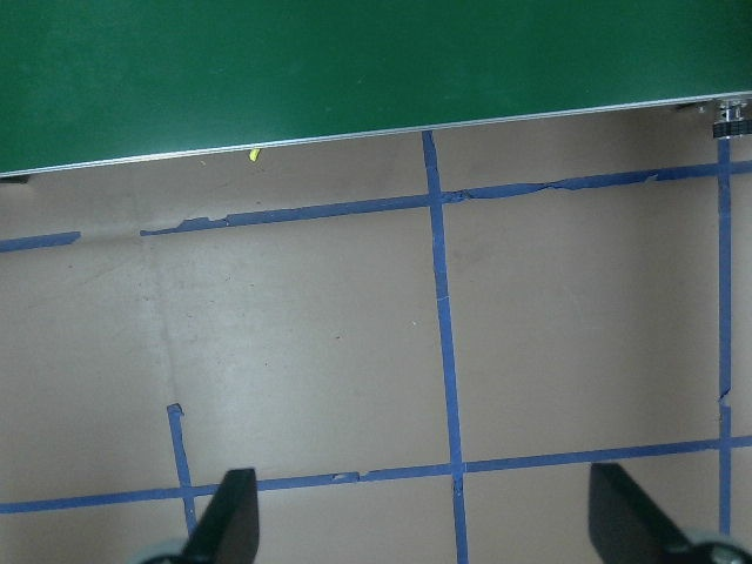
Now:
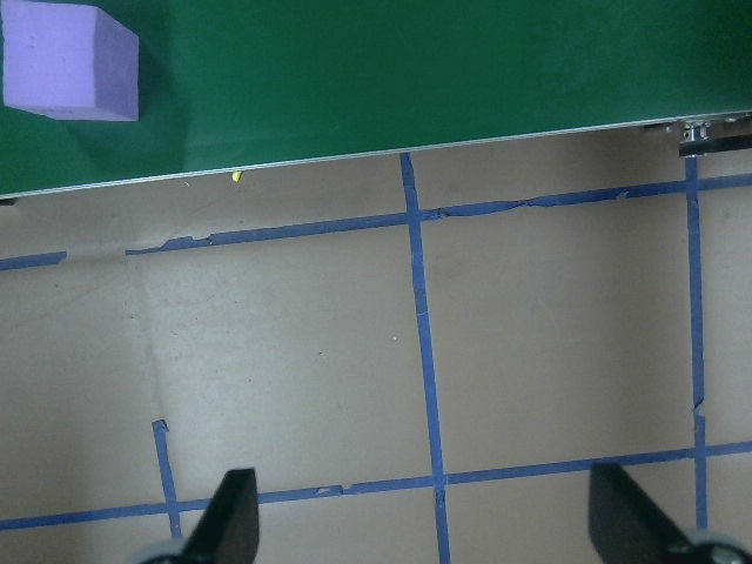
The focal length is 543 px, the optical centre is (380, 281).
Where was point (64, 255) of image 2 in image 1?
[77, 235]
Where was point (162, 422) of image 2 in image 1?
[177, 406]
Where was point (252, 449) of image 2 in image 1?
[267, 434]
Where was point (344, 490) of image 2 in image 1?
[361, 477]
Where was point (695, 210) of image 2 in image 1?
[726, 195]
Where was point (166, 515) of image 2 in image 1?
[180, 499]
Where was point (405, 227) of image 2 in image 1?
[427, 209]
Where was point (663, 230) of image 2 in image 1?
[693, 215]
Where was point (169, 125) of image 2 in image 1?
[187, 100]
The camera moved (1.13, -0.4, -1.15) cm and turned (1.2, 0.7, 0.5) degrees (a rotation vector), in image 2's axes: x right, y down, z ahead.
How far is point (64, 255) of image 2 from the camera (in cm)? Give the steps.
Same point in image 1: (77, 235)
Lens distortion: small
With the camera's turn undone = (77, 235) rotated by (-1.2, -0.7, -0.5) degrees = (68, 249)
Shift in y = 249 − 255 = -6 px, too small to triangulate
Depth ≈ 47.1 cm
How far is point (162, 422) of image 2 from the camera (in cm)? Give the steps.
Same point in image 1: (177, 406)
Lens distortion: small
With the camera's turn undone = (177, 406) rotated by (-1.2, -0.7, -0.5) degrees = (170, 420)
Shift in x = 170 − 162 = 8 px, too small to triangulate
Depth ≈ 49.0 cm
